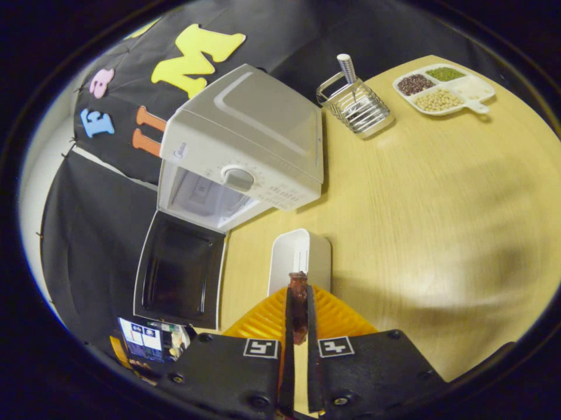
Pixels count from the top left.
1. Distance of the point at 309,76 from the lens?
40.7 cm
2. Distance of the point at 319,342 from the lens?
6.0 cm
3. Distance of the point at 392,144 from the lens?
21.7 cm
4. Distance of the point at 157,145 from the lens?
71.7 cm
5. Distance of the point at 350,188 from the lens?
25.4 cm
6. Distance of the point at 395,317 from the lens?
12.2 cm
